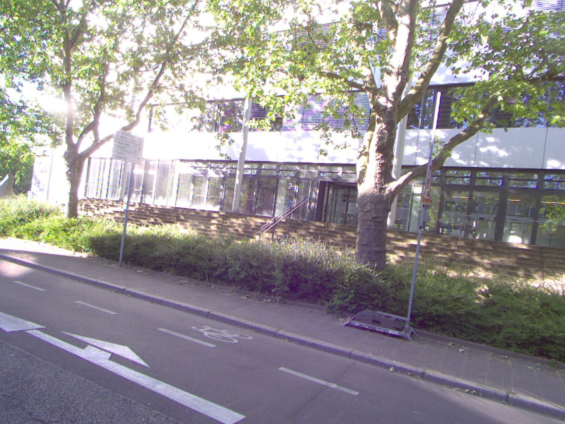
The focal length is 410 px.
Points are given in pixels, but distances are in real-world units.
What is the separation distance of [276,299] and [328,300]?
113cm

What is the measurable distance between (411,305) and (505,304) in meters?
1.92

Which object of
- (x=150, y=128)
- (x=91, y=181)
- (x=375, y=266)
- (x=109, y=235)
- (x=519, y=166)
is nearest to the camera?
(x=375, y=266)

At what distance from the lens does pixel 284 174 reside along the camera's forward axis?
2480 centimetres

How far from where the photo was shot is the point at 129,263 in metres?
11.1

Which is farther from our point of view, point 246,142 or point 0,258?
point 246,142

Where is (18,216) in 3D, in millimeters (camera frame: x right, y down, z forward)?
(-9503, 145, 14064)

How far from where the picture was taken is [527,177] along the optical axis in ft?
75.2

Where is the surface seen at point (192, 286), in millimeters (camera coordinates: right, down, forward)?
(-2128, 1689, 9554)

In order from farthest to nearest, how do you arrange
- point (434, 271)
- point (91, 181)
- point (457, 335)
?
point (91, 181) → point (434, 271) → point (457, 335)

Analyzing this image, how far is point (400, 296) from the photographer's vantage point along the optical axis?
828 centimetres

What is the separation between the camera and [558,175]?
2196 centimetres

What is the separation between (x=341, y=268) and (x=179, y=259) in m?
4.24

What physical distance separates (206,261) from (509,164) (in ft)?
48.7

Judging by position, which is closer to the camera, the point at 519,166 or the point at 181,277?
the point at 181,277

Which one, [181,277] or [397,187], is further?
[181,277]

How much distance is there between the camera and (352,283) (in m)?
8.23

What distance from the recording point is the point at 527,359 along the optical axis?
22.5 feet

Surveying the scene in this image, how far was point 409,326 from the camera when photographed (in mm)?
7321

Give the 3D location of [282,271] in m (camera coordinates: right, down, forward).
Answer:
(-0.01, 1.23, 8.87)

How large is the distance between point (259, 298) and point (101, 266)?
15.4 ft

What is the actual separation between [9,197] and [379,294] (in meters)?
16.8

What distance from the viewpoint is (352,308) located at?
8.17 m
